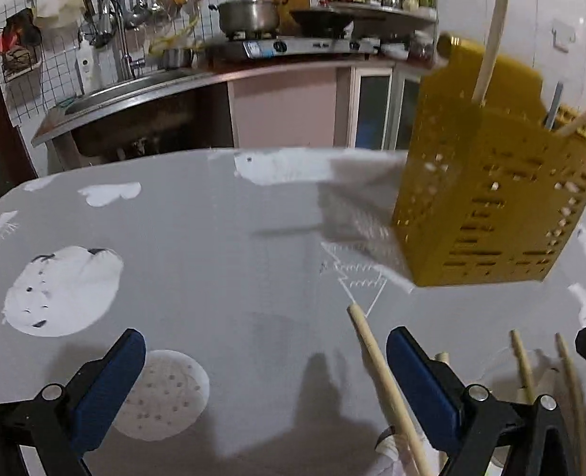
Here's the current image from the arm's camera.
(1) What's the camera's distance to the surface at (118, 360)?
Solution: 7.9 centimeters from the camera.
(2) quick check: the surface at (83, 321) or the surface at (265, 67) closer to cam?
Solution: It's the surface at (83, 321).
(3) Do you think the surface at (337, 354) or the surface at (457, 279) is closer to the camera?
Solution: The surface at (337, 354) is closer.
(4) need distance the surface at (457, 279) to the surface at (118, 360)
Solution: Just about 21.1 centimeters.
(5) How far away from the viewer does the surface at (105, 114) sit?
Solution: About 62.3 centimeters.
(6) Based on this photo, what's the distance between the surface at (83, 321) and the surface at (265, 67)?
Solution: About 94.6 centimeters.
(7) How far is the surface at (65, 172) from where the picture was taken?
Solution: Depth: 30.5 centimeters.
